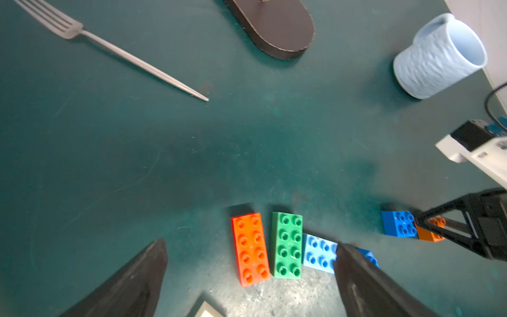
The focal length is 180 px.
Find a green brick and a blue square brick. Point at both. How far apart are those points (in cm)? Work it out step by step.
Green brick: at (287, 222), depth ~ 20.2 cm
Blue square brick: at (319, 249), depth ~ 20.8 cm
Gap in the image plane ~ 4.9 cm
Depth gap = 20.8 - 20.2 = 0.6 cm
Distance = sqrt(gap in the image plane**2 + depth gap**2) = sqrt(4.9**2 + 0.6**2) = 4.9 cm
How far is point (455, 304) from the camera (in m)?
0.26
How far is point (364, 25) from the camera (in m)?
0.37
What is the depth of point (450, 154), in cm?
22.2
